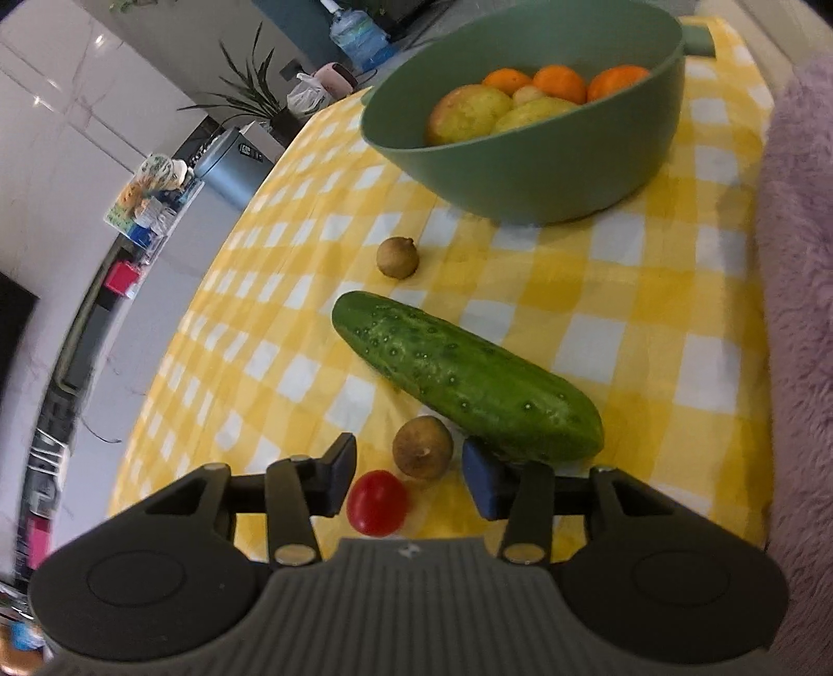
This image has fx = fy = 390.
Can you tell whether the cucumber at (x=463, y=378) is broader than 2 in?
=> No.
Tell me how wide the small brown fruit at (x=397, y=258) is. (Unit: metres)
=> 0.026 m.
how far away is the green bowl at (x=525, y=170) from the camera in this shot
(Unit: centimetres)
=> 14.1 cm.
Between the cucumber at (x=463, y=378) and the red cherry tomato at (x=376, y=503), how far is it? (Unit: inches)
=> 2.6 in.
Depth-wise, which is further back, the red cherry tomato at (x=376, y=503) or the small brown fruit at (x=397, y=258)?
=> The small brown fruit.
